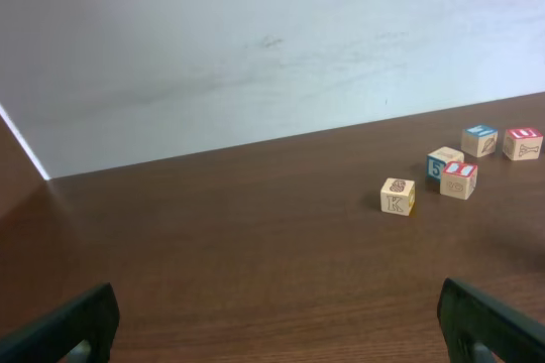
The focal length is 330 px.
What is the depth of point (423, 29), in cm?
52.7
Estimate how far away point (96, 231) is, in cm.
47.5
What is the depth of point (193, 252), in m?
0.389
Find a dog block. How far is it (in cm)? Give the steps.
Position in the image: (523, 139)
Opposite edges: (522, 128), (522, 159)
Apparent size = 159 - 128 = 31 px
Real size ~ 4.0 cm
Depth = focal length * real size / apparent size = 330 * 4.0 / 31 = 42.6 cm
